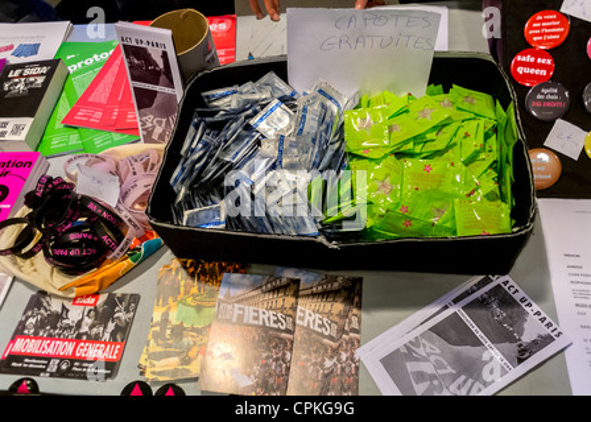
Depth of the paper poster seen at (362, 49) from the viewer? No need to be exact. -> roughly 704 millimetres
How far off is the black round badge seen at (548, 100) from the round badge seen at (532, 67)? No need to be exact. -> roughly 52 millimetres
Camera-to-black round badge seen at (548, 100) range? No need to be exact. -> roughly 749 millimetres
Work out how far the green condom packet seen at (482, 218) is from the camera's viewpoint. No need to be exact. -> roughly 625 millimetres
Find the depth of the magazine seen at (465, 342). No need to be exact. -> roughly 648 millimetres
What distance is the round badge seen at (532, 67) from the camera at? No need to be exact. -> roughly 766 millimetres
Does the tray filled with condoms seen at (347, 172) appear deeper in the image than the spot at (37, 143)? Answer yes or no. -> no
